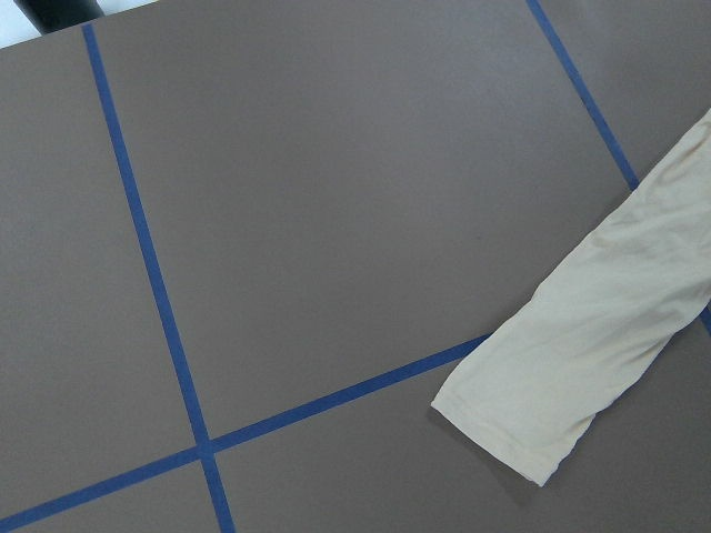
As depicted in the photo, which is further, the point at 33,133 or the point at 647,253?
the point at 33,133

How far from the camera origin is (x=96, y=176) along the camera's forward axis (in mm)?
436

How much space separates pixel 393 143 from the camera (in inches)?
17.58

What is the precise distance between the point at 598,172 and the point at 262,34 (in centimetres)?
32.3

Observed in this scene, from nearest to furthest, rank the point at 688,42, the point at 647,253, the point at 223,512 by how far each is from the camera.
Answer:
the point at 223,512, the point at 647,253, the point at 688,42

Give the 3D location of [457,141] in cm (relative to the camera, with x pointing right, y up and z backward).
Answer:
(8.7, 11.1, -44.8)

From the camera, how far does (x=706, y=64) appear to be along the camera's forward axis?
470 millimetres

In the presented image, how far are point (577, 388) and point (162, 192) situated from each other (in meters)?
0.366

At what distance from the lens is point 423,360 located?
0.399 m

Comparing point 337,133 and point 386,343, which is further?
point 337,133

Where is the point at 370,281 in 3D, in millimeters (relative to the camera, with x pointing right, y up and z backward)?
(12, -10, -415)

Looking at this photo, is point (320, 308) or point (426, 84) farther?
point (426, 84)

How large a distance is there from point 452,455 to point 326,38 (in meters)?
0.375

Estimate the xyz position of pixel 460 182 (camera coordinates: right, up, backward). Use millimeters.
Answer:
(88, 74, -438)

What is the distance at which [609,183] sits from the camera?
0.439 meters

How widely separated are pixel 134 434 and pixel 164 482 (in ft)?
0.137

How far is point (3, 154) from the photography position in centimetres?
44.0

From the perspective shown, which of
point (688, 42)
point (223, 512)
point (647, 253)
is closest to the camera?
point (223, 512)

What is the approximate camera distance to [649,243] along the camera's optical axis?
0.417 m

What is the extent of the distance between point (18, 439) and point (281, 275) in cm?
22.8

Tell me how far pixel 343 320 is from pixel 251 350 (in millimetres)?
75

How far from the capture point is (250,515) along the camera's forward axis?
1.214 ft

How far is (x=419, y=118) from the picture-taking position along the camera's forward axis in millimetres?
453
